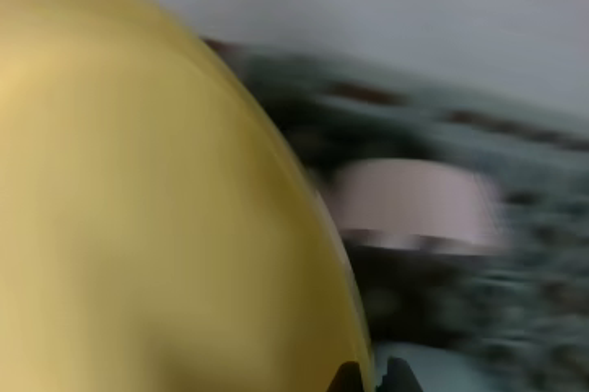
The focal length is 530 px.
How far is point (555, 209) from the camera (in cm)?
50.1
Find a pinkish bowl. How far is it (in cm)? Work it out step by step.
Location: (407, 203)
Opposite edges: (414, 247), (423, 159)
Size in the image = √((423 - 414)² + (247 - 159)²) = 88 px
Real size ≈ 6.3 cm
Distance = focal length × real size / size in the image = 530 × 6.3 / 88 = 37.9 cm
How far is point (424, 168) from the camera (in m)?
0.369
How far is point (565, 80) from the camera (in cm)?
48.2
